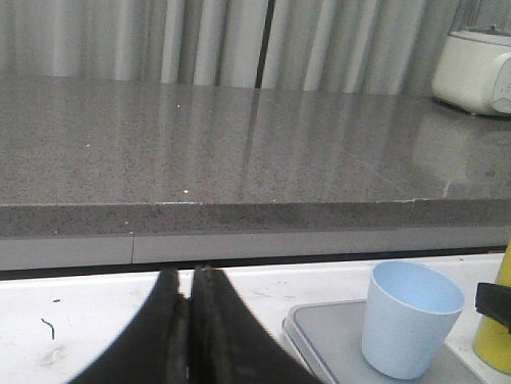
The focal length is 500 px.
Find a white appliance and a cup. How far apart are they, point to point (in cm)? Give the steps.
White appliance: pixel (477, 69), depth ≈ 115.5 cm
Cup: pixel (423, 316), depth ≈ 39.8 cm
Offset across the image ≈ 59.9 cm
Depth offset = 115.5 - 39.8 = 75.7 cm
Straight-line distance = √(offset across the image² + depth offset²) = √(59.9² + 75.7²) = 96.5 cm
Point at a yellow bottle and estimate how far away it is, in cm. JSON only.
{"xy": [496, 346], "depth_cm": 51.5}
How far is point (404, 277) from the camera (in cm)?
45.3
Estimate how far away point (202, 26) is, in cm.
116.8
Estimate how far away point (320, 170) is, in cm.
74.2
